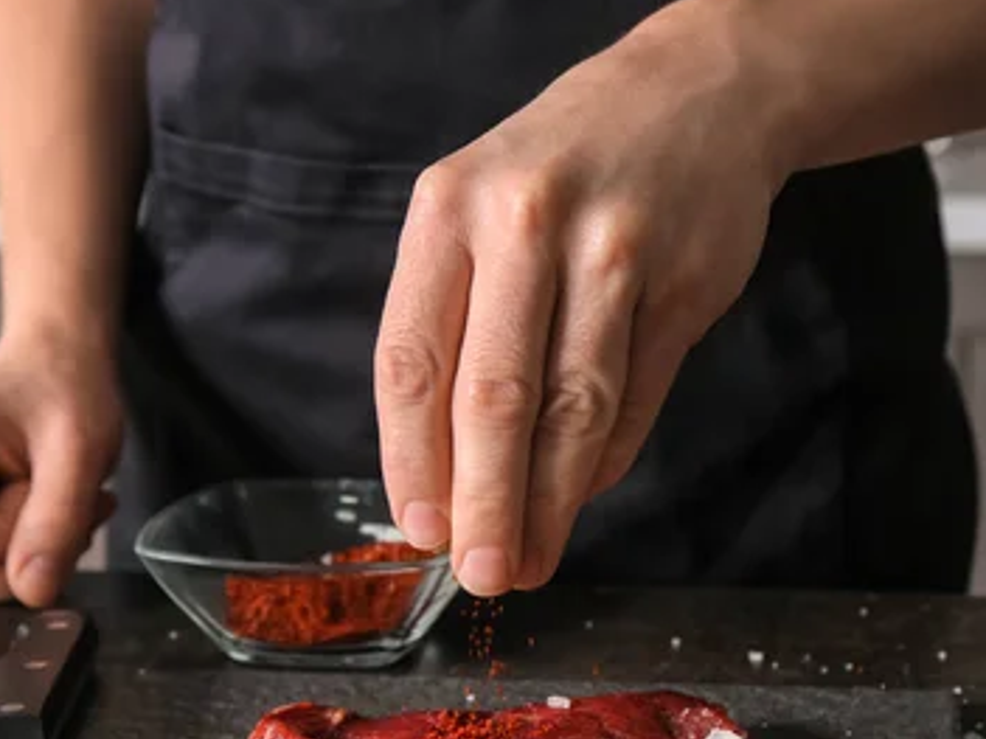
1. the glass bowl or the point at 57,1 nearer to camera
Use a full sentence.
Looking at the glass bowl and the point at 57,1, the camera sits closer to the glass bowl.
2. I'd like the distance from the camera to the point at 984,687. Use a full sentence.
Measured from the camera, the point at 984,687 is 1.23 m away.
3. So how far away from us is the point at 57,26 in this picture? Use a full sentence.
Seen from the camera, the point at 57,26 lies at a depth of 1.44 m.
